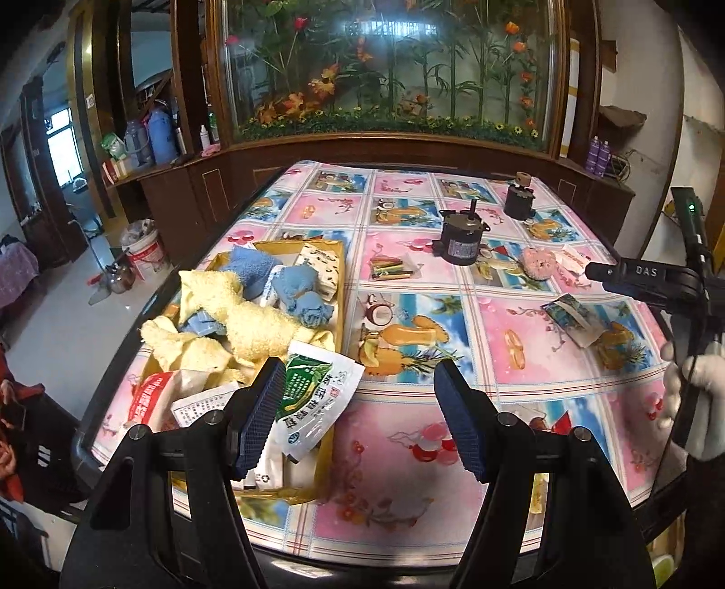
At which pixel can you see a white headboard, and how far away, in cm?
I'd need a view that shows the white headboard, and this one doesn't.
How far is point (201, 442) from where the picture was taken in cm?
6.2 centimeters
